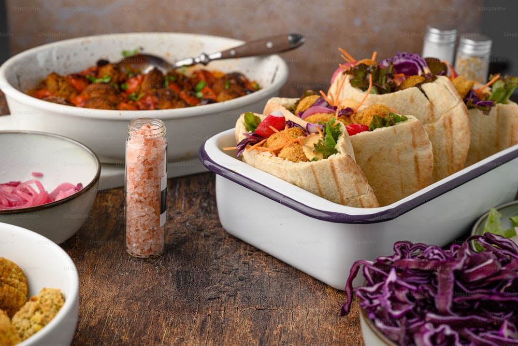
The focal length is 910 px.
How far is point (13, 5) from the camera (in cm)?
120.3
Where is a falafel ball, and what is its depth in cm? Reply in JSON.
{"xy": [38, 312], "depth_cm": 59.7}
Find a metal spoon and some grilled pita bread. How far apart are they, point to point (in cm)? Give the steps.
Metal spoon: at (227, 54), depth ≈ 97.6 cm
Grilled pita bread: at (386, 155), depth ≈ 71.6 cm
Offset across the image ≈ 17.6 cm
Depth offset = 97.6 - 71.6 = 26.0 cm
Distance = √(offset across the image² + depth offset²) = √(17.6² + 26.0²) = 31.4 cm
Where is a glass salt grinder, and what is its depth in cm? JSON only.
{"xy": [146, 187], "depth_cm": 69.5}
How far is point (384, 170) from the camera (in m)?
0.723
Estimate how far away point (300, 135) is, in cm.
69.6
